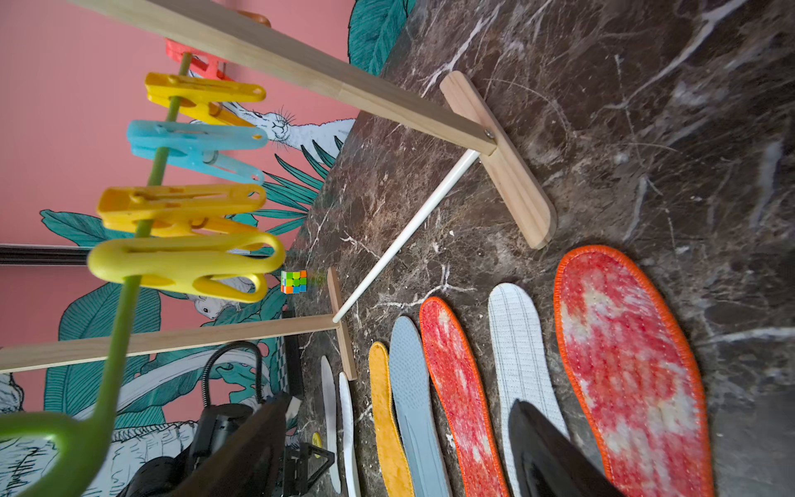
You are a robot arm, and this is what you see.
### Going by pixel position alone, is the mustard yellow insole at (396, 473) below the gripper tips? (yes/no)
Yes.

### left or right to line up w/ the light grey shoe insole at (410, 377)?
Right, judging by the image.

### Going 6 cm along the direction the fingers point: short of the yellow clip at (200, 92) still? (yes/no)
yes

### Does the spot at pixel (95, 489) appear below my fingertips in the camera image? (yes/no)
Yes.

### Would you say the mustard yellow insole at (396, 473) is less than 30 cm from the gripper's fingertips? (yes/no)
no

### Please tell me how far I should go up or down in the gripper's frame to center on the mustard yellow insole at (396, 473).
It's 353 mm down in the gripper's frame.

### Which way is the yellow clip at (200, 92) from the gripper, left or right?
Should be left.

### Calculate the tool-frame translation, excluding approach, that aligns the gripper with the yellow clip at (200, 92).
Go 110 mm left and 95 mm up.

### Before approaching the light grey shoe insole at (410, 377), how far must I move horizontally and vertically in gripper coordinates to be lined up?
Shift 20 mm right and 221 mm down.

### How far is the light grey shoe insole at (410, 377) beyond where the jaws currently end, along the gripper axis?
209 mm more.

